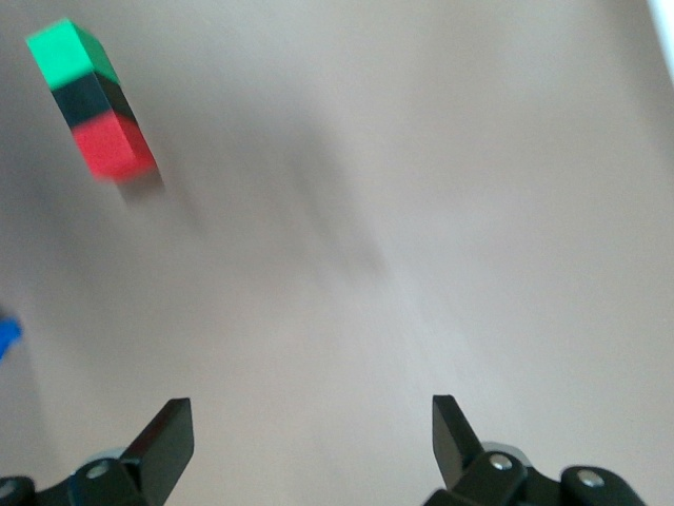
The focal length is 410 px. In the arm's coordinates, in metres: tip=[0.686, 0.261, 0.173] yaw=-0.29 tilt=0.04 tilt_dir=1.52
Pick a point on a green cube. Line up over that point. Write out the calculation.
Green cube: at (66, 52)
Where the gripper would land: (326, 310)
Offset right in the picture ≈ -0.177 m
Offset up in the picture ≈ 0.192 m
Picture right, in the arm's axes = (cos(yaw), sin(yaw)) = (cos(-0.29), sin(-0.29)) = (0.958, -0.286)
Picture up, in the arm's axes = (-sin(yaw), cos(yaw)) = (0.286, 0.958)
Move = offset right × picture right + offset up × picture up = -0.177 × (0.958, -0.286) + 0.192 × (0.286, 0.958) = (-0.115, 0.235) m
Target = tip + move = (0.686, 0.261) + (-0.115, 0.235) = (0.571, 0.496) m
Distance to move = √((-0.115)² + 0.235²) = 0.262 m
Already lined up (within 0.02 m)? 0.262 ≥ 0.02, so no
